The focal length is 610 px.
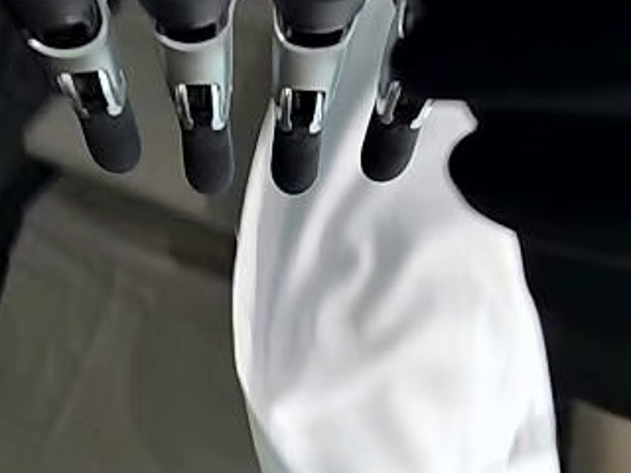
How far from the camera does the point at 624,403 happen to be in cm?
6.8

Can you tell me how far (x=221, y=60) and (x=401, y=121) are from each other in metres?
0.049

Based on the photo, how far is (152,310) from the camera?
413mm

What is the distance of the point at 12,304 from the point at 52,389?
0.079 metres

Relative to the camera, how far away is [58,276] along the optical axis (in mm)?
448

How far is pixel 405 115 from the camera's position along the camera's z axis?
0.514 feet

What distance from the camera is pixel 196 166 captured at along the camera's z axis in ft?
0.535

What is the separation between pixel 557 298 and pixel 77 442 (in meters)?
0.422

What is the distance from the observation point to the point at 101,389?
417 millimetres

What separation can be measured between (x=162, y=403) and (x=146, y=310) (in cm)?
6.5

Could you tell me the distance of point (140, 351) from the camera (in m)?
0.411

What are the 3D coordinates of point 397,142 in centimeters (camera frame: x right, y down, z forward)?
(2.1, -2.5, 17.1)

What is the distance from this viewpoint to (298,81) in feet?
0.470

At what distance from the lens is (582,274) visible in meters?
0.066

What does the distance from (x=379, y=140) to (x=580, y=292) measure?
112mm

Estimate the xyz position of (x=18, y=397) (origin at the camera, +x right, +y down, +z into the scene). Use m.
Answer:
(-0.227, 0.123, 0.444)

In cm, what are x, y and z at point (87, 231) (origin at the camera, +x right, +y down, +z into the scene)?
(-16.9, -0.4, 44.4)
